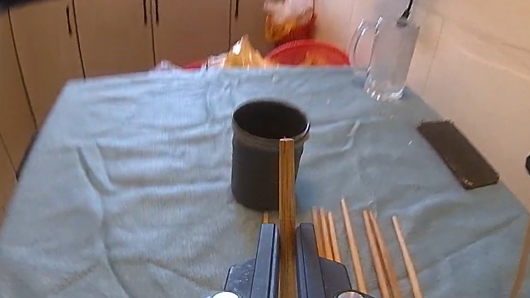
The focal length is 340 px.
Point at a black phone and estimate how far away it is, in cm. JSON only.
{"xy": [463, 160], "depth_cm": 48.6}
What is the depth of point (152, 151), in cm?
43.6
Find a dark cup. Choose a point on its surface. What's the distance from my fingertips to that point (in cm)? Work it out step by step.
Where the fingertips would meet: at (287, 233), depth ≈ 13.1 cm
Dark cup: at (261, 123), depth ≈ 37.5 cm
Ahead = object depth - fingertip depth = 37.5 - 13.1 = 24.4 cm
Right of the fingertips ≈ -2.9 cm
Down from the fingertips ≈ -5.9 cm
Distance = √(ahead² + right² + down²) = √(24.4² + (-2.9)² + (-5.9)²) = 25.3 cm
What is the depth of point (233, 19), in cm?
149.5
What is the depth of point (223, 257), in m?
0.320
